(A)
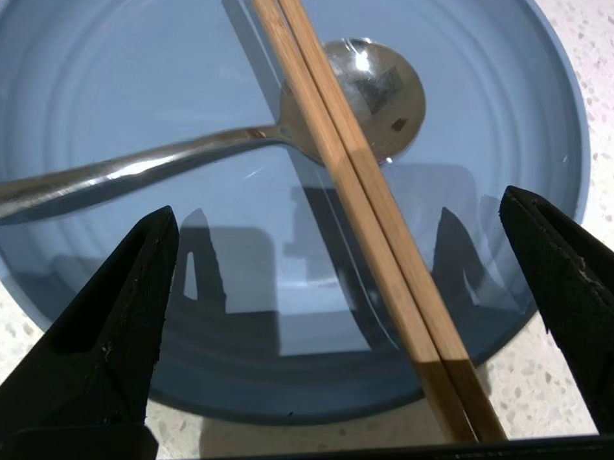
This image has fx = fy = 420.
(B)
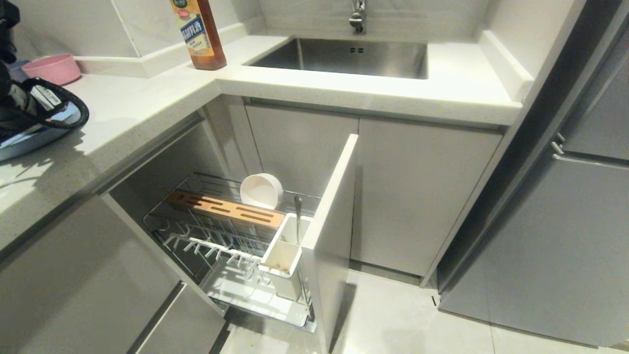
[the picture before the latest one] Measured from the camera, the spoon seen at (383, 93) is 5.6 inches away.
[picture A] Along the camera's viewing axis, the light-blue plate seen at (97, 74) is 6.1 inches out.
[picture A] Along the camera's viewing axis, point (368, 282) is 5.7 inches out.
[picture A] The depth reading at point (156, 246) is 4.2 inches.
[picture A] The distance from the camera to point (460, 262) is 5.8 inches.
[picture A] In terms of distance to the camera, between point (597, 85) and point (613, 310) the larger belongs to point (597, 85).
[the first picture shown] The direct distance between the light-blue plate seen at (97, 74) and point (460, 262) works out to 5.7 inches.
